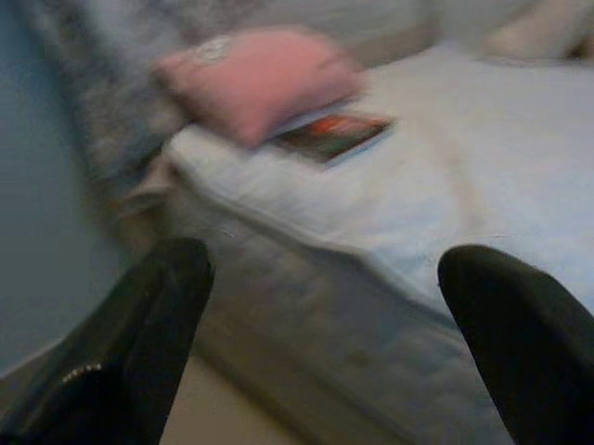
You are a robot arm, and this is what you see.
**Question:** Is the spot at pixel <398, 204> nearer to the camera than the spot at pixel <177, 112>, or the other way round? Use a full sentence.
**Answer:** Between the spot at pixel <177, 112> and the spot at pixel <398, 204>, the one more in the foreground is the spot at pixel <398, 204>.

